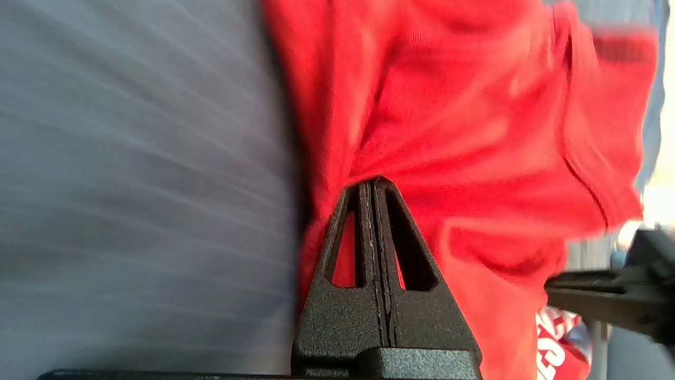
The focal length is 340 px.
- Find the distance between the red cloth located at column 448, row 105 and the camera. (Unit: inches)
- Roughly 4.8 in from the viewpoint.
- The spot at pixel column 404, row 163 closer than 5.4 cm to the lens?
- No
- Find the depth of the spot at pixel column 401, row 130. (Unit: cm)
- It's about 11.6 cm away.
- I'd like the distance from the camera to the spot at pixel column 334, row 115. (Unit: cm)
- The depth is 10.4 cm.
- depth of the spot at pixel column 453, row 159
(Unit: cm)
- Approximately 13.0 cm.
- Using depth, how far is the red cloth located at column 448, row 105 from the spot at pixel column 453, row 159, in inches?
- About 0.8 in apart.
